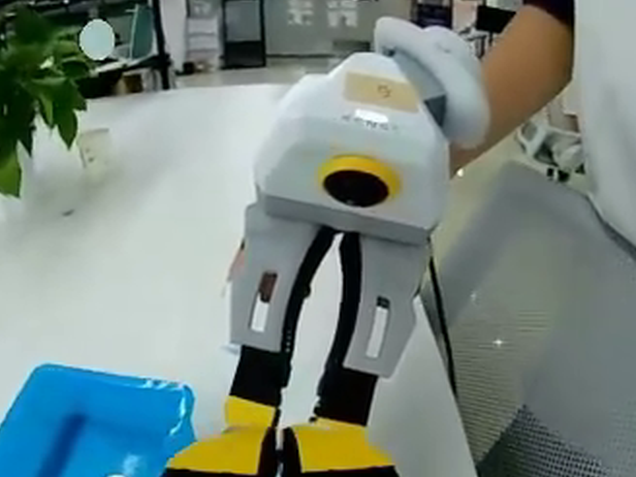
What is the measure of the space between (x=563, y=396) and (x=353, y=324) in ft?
0.677

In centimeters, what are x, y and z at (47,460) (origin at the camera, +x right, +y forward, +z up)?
(-18.4, 20.8, -15.7)

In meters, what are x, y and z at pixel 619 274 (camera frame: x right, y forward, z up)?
(0.217, 0.233, -0.024)

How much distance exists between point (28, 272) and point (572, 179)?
247.0cm

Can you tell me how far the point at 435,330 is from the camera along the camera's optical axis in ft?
1.220

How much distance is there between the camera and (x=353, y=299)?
177 mm

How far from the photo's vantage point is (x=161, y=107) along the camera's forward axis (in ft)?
4.133

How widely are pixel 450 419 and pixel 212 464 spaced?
0.794ft

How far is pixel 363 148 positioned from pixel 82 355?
315 mm

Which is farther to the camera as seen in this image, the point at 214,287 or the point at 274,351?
the point at 214,287

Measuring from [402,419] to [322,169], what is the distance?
218 millimetres

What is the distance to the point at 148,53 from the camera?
153.1 centimetres

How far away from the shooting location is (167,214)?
1.825 feet

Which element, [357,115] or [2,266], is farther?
[2,266]

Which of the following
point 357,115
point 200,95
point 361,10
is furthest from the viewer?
point 361,10

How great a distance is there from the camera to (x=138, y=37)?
4.790ft

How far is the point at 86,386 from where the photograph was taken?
236 mm

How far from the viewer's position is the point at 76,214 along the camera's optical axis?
0.552m

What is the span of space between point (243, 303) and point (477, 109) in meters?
0.124

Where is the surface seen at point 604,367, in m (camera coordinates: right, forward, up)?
(0.206, 0.228, -0.089)

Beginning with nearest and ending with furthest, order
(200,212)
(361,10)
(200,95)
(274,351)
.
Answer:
(274,351) < (200,212) < (200,95) < (361,10)

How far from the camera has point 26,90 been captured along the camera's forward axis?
0.427 m
